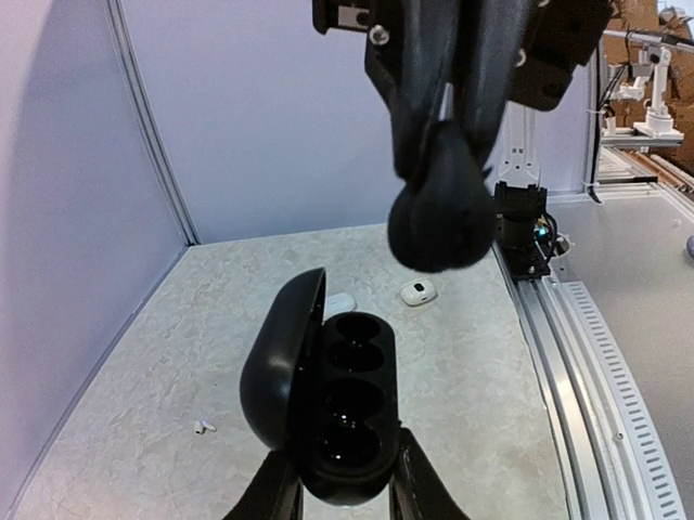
> What is the distance between the camera and the point at x=377, y=440 in cm?
7.8
> Need to know the nearer one: the lid located at x=280, y=368 or the point at x=232, y=398.
lid located at x=280, y=368
> please estimate depth for the black charging case located at x=349, y=405
Answer in cm.
9.2
> The point at x=55, y=365 — depth in cm?
48.7
> closer to camera: the point at x=611, y=432 or the point at x=638, y=161?
point at x=611, y=432
